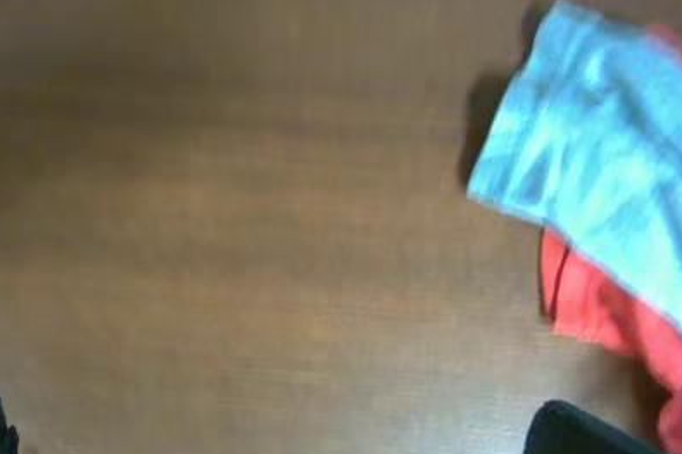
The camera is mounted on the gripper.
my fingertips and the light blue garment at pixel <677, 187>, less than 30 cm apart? yes
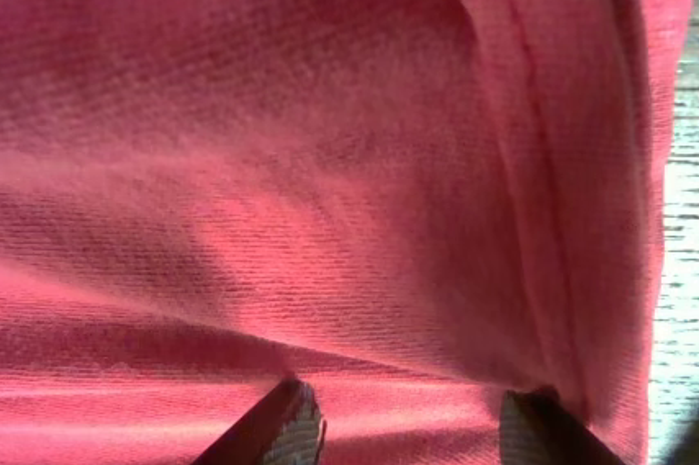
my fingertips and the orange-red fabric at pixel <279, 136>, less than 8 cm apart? yes
